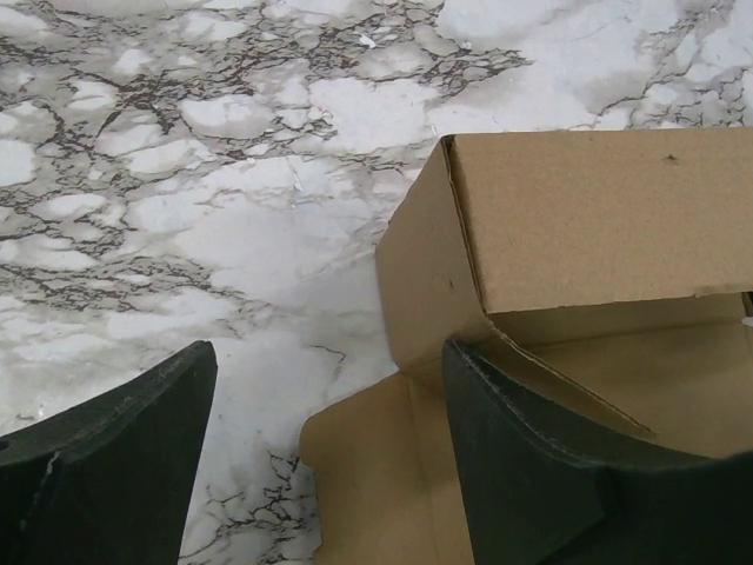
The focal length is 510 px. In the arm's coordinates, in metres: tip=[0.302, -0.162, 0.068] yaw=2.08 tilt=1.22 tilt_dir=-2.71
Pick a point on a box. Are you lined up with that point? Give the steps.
Box: at (580, 246)
Where the gripper would land if lowered straight down: (302, 382)
Offset right in the image: about 0.056 m
Offset up in the image: about 0.019 m
Image right, in the arm's axes = (cos(yaw), sin(yaw)) = (cos(2.08), sin(2.08)) = (-0.487, 0.873)
Image up, in the arm's axes = (-sin(yaw), cos(yaw)) = (-0.873, -0.487)
Move = offset right * image right + offset up * image up = 0.056 * (-0.487, 0.873) + 0.019 * (-0.873, -0.487) = (-0.044, 0.040) m
Target = tip + move = (0.302, -0.162) + (-0.044, 0.040) = (0.258, -0.122) m
Length of the move = sqrt((-0.044)^2 + 0.040^2) = 0.059 m
Lined up (within 0.02 m)? 0.059 >= 0.02, so no
